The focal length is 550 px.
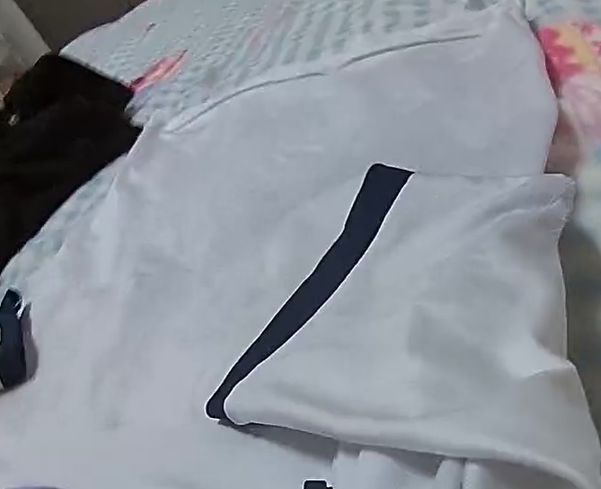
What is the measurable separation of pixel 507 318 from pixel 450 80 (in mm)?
231

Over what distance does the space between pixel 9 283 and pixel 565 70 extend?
483 millimetres

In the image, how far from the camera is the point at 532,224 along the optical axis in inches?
5.99

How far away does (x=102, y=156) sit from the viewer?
1.917 feet

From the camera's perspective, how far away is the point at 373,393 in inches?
4.81

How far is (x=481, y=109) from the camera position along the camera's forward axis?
0.959 ft

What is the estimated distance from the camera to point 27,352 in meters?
0.297

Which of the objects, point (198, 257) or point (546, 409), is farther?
point (198, 257)

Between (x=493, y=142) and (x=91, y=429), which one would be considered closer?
(x=91, y=429)

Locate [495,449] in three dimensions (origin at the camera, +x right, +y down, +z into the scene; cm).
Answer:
(3.5, 3.6, 8.9)

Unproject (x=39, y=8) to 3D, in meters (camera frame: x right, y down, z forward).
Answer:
(-1.513, -1.448, 2.776)

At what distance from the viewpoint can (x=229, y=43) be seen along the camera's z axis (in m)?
0.739

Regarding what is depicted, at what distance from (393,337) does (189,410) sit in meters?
0.102

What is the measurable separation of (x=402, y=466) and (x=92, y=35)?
1.702m

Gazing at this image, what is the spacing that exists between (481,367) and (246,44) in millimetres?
644

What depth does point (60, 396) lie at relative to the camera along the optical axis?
25.1cm

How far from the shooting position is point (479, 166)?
255mm

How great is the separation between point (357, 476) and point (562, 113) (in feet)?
0.818

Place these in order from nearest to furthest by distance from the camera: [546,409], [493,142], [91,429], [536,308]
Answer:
[546,409], [536,308], [91,429], [493,142]

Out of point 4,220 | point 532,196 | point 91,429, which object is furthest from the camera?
point 4,220

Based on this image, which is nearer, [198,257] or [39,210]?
[198,257]

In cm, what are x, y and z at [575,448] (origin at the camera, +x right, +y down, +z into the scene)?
(5.2, 3.6, 8.9)

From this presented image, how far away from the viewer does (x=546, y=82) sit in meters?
0.288
